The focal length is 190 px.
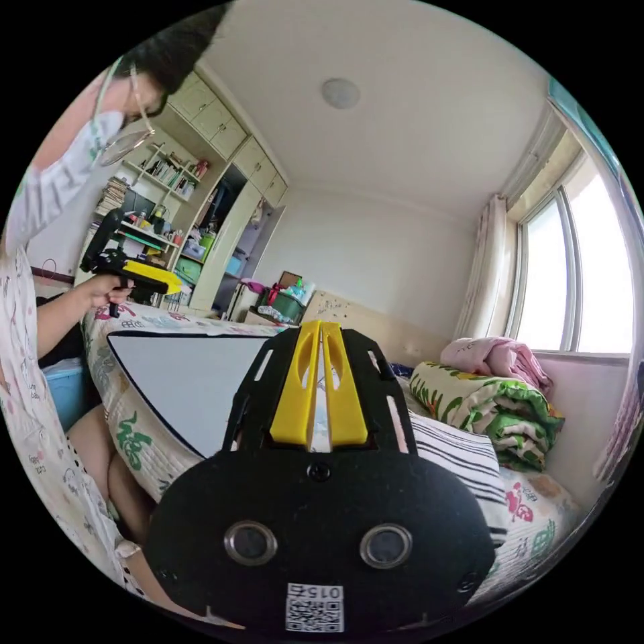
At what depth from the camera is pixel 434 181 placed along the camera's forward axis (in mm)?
1756

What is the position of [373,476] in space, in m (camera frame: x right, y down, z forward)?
(0.014, 0.041, 0.042)

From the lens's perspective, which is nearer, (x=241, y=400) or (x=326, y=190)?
(x=241, y=400)

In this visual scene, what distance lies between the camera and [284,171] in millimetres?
2533

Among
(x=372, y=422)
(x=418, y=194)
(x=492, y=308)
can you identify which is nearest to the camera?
(x=372, y=422)

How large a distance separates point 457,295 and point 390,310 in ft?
3.197

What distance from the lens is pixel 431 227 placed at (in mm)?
2272

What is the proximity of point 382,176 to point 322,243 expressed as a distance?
1.329 meters

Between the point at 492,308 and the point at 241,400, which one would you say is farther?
the point at 492,308

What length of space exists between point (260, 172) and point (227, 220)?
93.0 centimetres

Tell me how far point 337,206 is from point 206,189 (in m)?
1.904

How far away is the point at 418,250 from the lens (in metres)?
2.290

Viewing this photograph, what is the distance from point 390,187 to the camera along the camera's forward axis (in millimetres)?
2227

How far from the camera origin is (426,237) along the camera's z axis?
227.7cm

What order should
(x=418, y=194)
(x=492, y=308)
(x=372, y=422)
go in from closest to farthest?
(x=372, y=422) < (x=492, y=308) < (x=418, y=194)

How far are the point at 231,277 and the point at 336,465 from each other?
3.237 m

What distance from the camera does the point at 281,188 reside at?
8.994 feet

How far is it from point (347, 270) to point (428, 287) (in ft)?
3.650

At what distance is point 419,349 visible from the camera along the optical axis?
217.4cm

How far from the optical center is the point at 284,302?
2299mm

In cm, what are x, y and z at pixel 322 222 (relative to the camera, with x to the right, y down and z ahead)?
(-0.9, -162.0, 265.3)

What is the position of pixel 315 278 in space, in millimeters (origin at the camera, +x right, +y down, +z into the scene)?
(-103, -691, 2594)

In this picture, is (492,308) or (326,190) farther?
(326,190)
